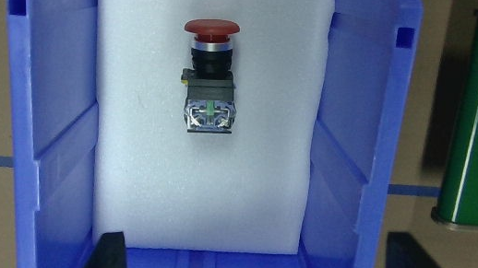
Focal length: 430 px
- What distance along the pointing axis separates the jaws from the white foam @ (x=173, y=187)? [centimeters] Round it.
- roughly 18 cm
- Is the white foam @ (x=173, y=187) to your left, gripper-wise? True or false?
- true
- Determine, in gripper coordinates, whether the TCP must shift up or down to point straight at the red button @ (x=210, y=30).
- up
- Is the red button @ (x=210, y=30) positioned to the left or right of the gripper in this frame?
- left
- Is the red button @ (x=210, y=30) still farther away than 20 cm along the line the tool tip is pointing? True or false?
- false
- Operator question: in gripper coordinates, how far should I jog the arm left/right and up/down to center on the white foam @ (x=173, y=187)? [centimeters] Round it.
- 6 cm to the left, then 5 cm down
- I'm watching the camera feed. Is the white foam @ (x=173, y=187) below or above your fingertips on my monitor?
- above
